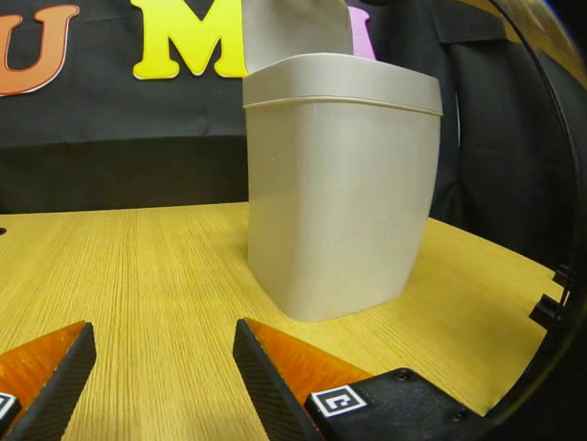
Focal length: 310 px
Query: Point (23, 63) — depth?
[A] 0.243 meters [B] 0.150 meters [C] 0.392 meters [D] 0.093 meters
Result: C
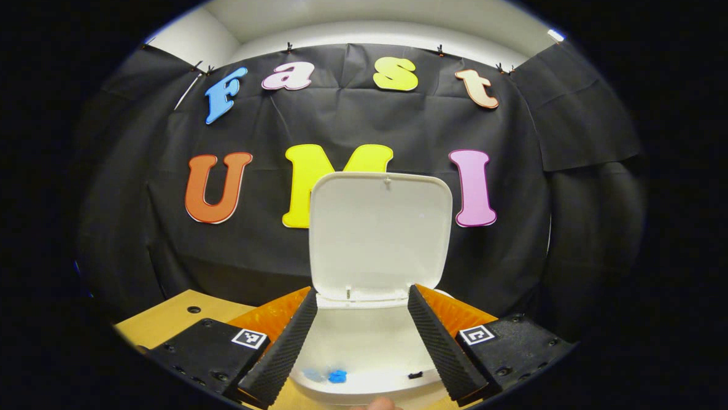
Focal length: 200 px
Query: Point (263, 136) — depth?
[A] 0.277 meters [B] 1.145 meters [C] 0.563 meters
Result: C
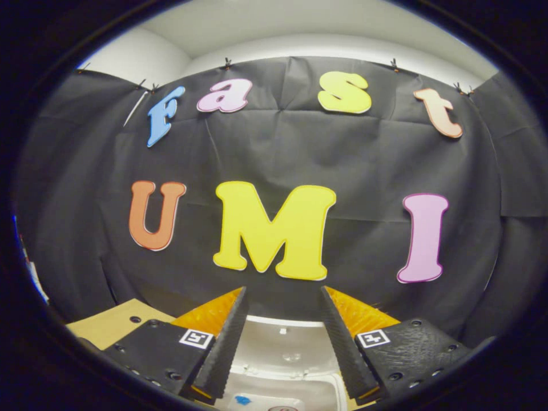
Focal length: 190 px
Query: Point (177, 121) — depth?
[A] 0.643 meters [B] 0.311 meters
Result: A
